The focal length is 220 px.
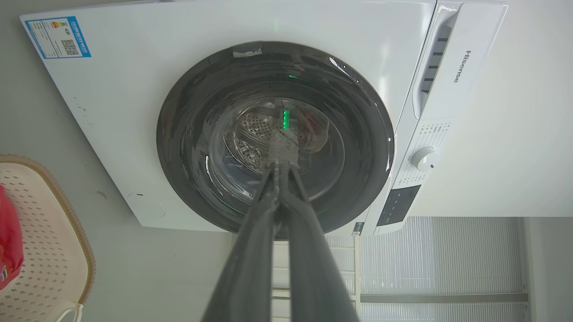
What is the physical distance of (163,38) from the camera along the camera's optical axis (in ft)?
1.239

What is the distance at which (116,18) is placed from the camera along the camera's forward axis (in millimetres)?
365

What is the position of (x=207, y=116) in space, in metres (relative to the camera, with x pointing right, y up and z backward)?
(-0.151, 0.072, -0.422)

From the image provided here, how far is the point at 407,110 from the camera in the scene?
1.503ft

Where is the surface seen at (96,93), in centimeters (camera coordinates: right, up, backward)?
(-40.1, 12.8, -45.0)

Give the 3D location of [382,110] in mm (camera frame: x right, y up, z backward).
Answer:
(171, 77, -390)

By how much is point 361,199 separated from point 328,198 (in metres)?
0.078

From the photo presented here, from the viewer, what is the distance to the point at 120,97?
0.449m

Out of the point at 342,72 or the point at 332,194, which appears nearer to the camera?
the point at 342,72

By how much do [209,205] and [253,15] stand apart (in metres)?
0.422

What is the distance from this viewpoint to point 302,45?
355mm

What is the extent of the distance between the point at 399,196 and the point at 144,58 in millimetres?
687

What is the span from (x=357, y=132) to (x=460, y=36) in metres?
0.239

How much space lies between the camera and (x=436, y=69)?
40.7cm

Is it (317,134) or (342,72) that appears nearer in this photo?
(342,72)

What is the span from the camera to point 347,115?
0.407 metres

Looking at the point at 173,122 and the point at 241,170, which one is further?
the point at 241,170

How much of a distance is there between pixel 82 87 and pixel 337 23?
1.723 ft

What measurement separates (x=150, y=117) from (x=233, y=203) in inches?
10.73

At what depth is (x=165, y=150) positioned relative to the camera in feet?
1.496

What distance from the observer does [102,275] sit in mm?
571
